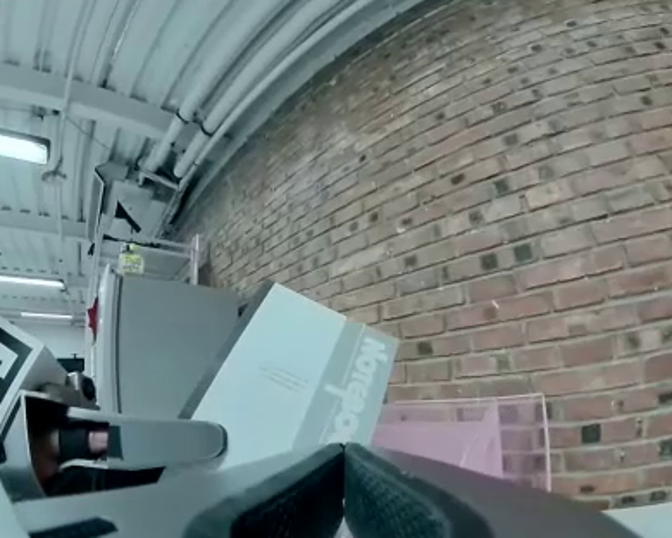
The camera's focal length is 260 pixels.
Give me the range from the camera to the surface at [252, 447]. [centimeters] approximately 15.3 cm
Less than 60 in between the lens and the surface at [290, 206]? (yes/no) yes
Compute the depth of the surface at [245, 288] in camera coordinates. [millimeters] approximately 1211 mm
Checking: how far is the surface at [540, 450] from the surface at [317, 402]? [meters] approximately 0.553 m
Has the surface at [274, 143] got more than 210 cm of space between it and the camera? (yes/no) no
